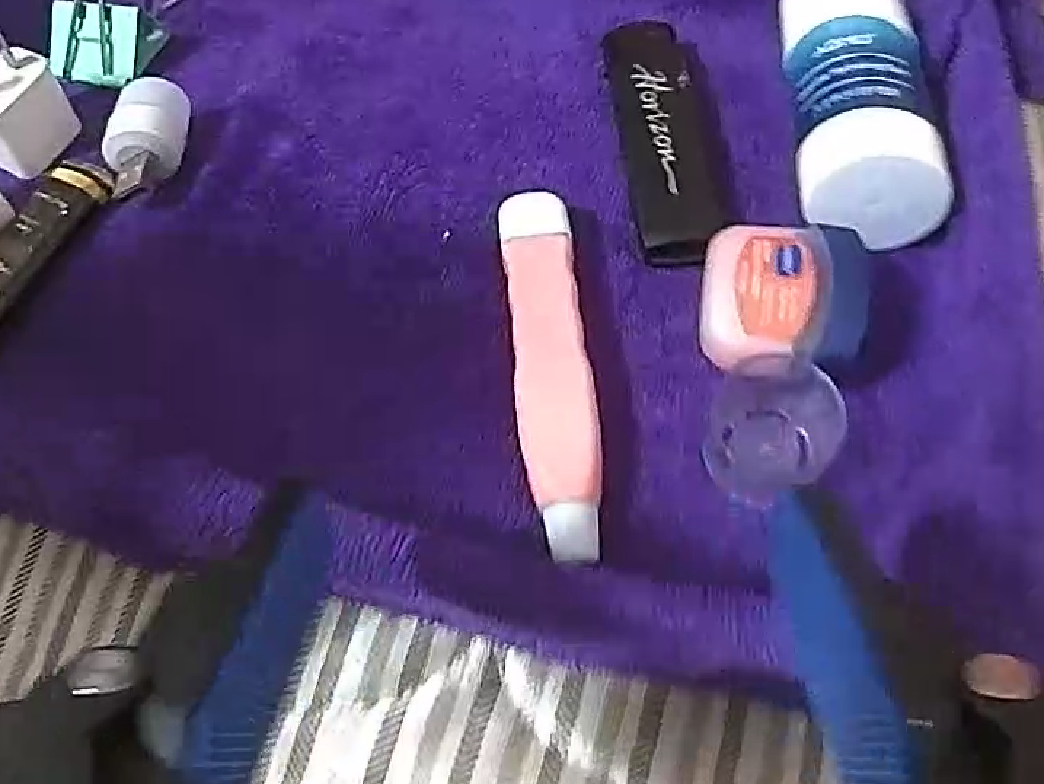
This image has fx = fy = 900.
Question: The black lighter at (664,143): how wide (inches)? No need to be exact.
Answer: Probably around 1 inch.

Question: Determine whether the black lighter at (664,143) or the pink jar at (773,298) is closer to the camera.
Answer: The pink jar, by the look of it.

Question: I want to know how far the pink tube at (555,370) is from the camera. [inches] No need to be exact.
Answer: 7 inches.

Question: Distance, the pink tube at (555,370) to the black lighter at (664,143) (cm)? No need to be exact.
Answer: About 7 centimetres apart.

